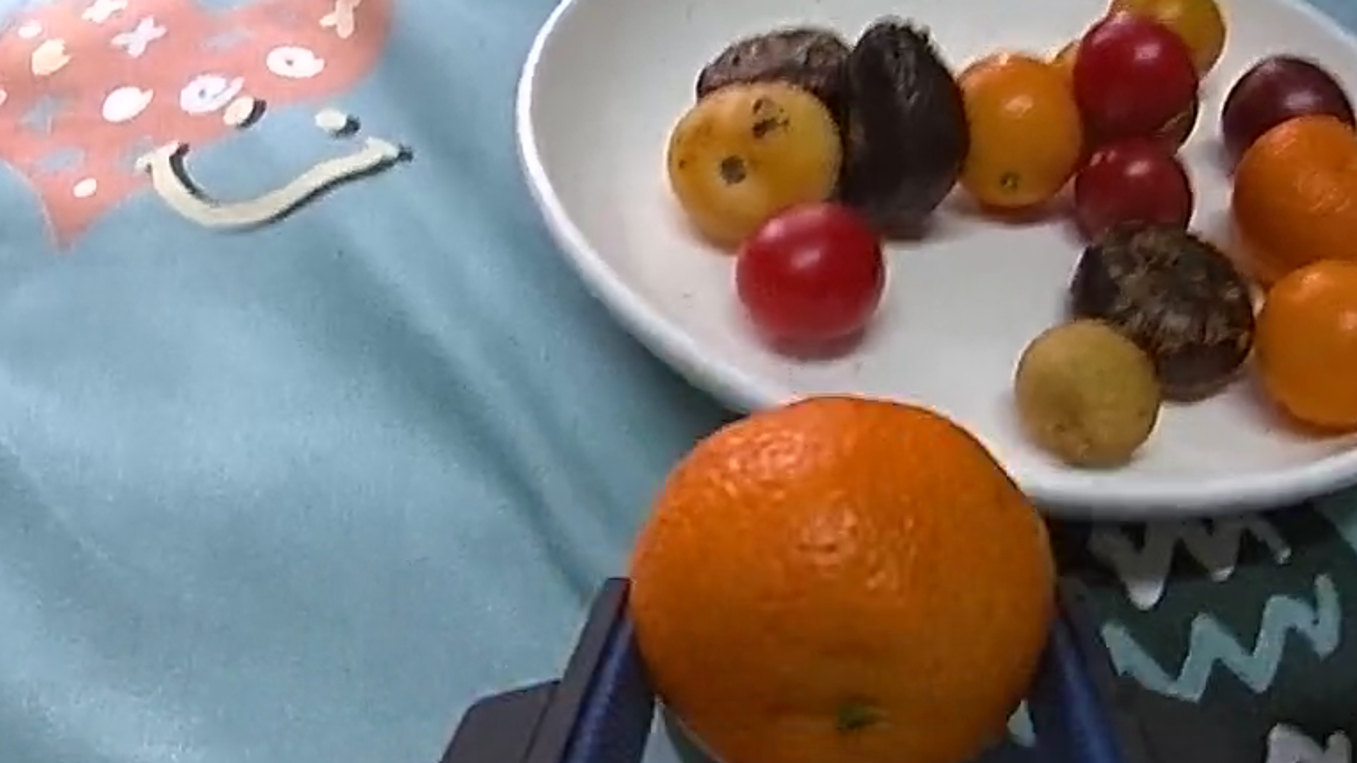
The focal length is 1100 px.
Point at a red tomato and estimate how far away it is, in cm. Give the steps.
Pixel: (811, 267)
Edges: (751, 317), (875, 235)
Size in the image = √((875 - 751)² + (317 - 235)²) = 149 px
Physical size ≈ 3.0 cm
Distance = focal length × physical size / size in the image = 1100 × 3.0 / 149 = 22.1 cm
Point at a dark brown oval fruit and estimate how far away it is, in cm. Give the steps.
Pixel: (1156, 283)
Edges: (1099, 239), (1242, 364)
Size in the image = √((1242 - 1099)² + (364 - 239)²) = 190 px
Physical size ≈ 4.1 cm
Distance = focal length × physical size / size in the image = 1100 × 4.1 / 190 = 23.7 cm
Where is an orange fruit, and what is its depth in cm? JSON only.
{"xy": [840, 573], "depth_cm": 9.9}
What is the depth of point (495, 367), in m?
0.23
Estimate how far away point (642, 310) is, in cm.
19.4
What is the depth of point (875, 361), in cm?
23.0
